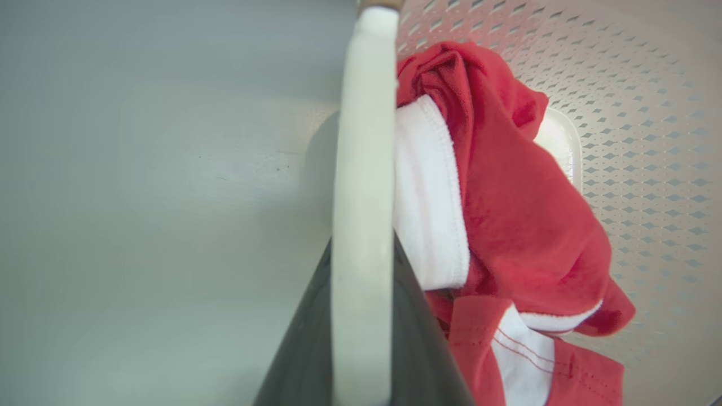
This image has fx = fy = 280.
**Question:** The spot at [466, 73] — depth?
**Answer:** 12.3cm

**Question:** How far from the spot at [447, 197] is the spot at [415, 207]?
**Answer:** 1.4cm

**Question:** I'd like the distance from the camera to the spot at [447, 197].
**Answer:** 11.8cm

